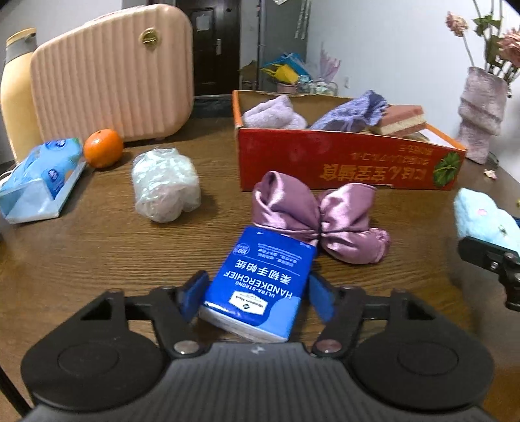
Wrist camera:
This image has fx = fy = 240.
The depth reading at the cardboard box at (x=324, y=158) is 0.240 metres.
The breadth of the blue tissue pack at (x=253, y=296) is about 0.051 metres.
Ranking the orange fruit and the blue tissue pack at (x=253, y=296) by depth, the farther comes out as the orange fruit.
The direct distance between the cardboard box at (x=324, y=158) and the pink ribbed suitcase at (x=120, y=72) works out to 0.324 metres.
